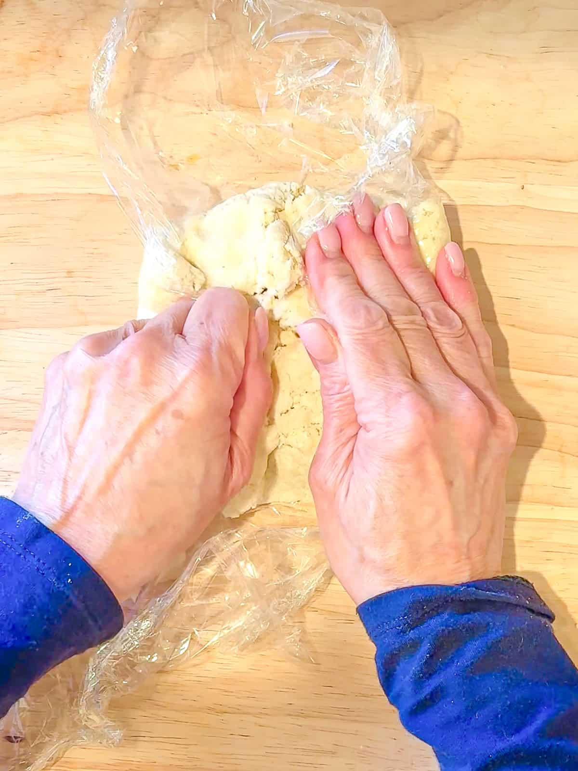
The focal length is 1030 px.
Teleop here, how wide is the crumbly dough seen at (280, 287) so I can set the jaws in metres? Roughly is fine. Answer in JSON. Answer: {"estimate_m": 0.14}
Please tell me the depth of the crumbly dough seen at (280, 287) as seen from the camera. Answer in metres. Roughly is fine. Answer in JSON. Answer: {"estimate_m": 0.48}
